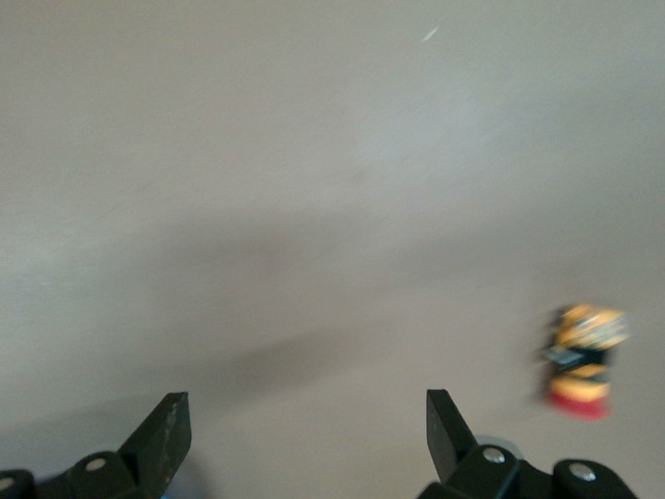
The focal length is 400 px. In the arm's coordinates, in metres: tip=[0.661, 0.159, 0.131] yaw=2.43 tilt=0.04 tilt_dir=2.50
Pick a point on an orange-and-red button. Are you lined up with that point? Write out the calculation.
Orange-and-red button: pixel (582, 359)
Where the gripper would land: (311, 312)
Error right in the image ≈ 0.191 m
Error up in the image ≈ -0.033 m
Image right, in the arm's axes = (cos(yaw), sin(yaw)) = (cos(2.43), sin(2.43)) = (-0.757, 0.653)
Image up, in the arm's axes = (-sin(yaw), cos(yaw)) = (-0.653, -0.757)
Move = error right × image right + error up × image up = 0.191 × (-0.757, 0.653) + (-0.033) × (-0.653, -0.757) = (-0.123, 0.150) m
New position = tip + move = (0.661, 0.159) + (-0.123, 0.150) = (0.538, 0.309) m
Distance to move = √((-0.123)² + 0.150²) = 0.194 m
Lined up (within 0.02 m)? 0.194 ≥ 0.02, so no
